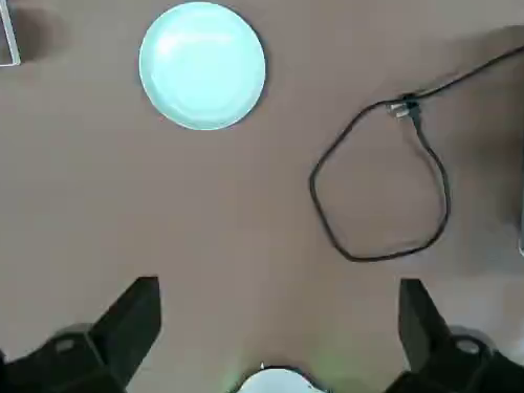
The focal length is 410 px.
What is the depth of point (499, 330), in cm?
73.3
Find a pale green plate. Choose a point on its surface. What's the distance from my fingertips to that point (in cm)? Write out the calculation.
Where the fingertips would meet: pixel (282, 284), depth ≈ 15.6 cm
Pale green plate: pixel (202, 72), depth ≈ 61.0 cm
Ahead = object depth - fingertip depth = 61.0 - 15.6 = 45.4 cm
Right of the fingertips ≈ -14.3 cm
Down from the fingertips ≈ -17.0 cm
Straight-line distance = √(ahead² + right² + down²) = √(45.4² + (-14.3)² + (-17.0)²) = 50.5 cm
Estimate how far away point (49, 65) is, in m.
0.61
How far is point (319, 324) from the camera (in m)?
0.72
